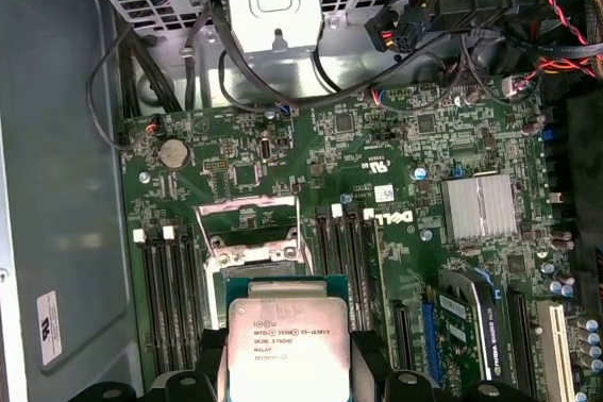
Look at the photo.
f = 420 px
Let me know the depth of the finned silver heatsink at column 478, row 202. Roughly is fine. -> roughly 290 millimetres
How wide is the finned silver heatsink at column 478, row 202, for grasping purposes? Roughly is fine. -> roughly 46 millimetres
